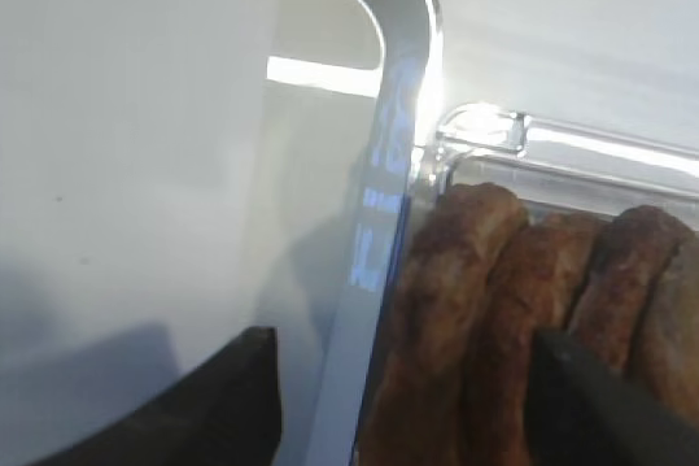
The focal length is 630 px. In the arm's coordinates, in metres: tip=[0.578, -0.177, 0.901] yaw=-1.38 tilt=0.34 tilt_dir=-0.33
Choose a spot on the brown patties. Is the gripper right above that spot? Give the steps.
Brown patties: at (509, 344)
Where the gripper would land: (406, 375)
Offset right in the picture: about 0.024 m
Offset up in the picture: about 0.003 m
Picture right, in the arm's axes = (cos(yaw), sin(yaw)) = (cos(-1.38), sin(-1.38)) = (0.190, -0.982)
Picture up, in the arm's axes = (-sin(yaw), cos(yaw)) = (0.982, 0.190)
Move = offset right * picture right + offset up * picture up = 0.024 * (0.190, -0.982) + 0.003 * (0.982, 0.190) = (0.008, -0.023) m
New position = tip + move = (0.578, -0.177) + (0.008, -0.023) = (0.586, -0.200) m
Distance to move = sqrt(0.008^2 + (-0.023)^2) = 0.024 m
Lined up (within 0.02 m)? 0.024 >= 0.02, so no
